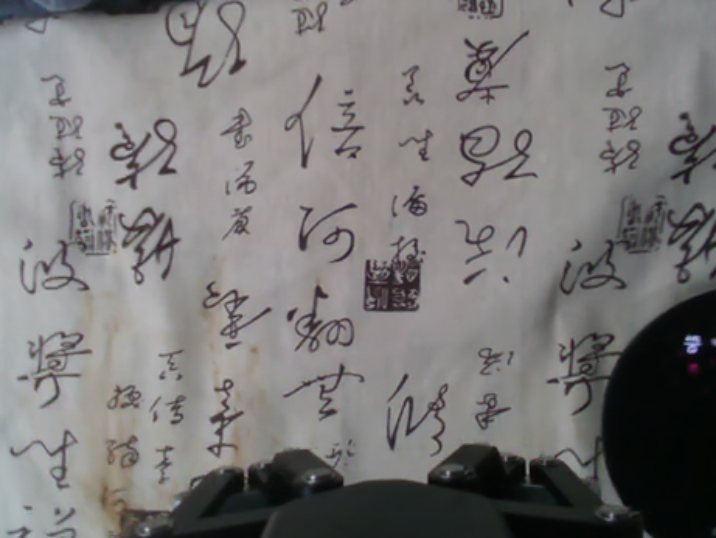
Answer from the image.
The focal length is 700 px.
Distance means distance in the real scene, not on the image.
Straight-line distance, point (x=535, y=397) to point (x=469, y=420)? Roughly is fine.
4 cm
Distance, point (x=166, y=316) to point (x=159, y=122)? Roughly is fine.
11 cm
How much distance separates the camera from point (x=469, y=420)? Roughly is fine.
39 cm
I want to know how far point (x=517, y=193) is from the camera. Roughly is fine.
38 cm
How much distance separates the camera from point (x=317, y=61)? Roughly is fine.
38 cm
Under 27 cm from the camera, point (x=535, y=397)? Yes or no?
no
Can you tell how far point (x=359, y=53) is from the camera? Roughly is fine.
38 cm
